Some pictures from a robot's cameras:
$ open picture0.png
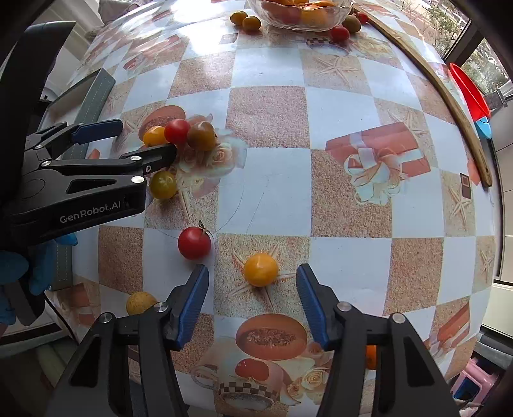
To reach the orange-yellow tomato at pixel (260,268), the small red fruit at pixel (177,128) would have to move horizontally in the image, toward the right.
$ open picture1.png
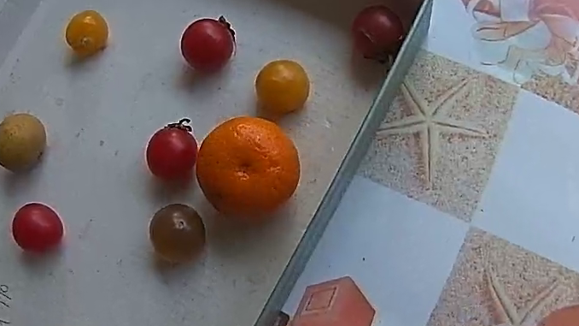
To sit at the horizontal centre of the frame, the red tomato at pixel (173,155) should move right.
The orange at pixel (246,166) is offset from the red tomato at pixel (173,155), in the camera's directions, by 3.2 cm to the right, 0.6 cm down and 2.6 cm back.
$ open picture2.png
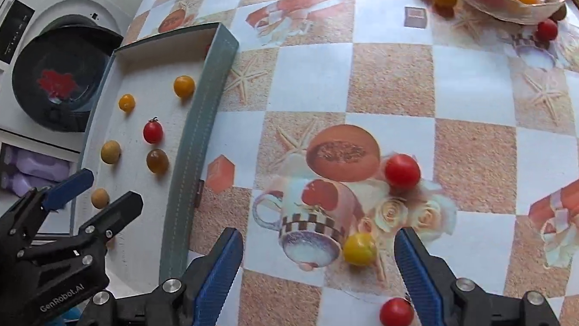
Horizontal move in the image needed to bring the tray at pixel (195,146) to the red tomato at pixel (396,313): right.
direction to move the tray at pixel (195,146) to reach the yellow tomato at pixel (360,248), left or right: right
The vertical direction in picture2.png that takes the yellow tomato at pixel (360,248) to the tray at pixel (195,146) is up.
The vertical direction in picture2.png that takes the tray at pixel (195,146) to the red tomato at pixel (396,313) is down.
